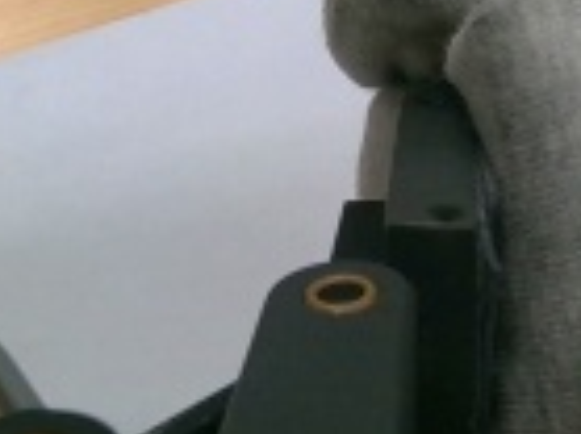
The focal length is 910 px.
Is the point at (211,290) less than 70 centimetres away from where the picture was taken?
Yes
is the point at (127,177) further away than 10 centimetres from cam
Yes
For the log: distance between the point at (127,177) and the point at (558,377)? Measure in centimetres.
27.1 centimetres
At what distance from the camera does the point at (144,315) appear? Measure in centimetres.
30.8 centimetres
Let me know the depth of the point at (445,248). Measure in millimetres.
75 millimetres
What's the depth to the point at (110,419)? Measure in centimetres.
28.5 centimetres
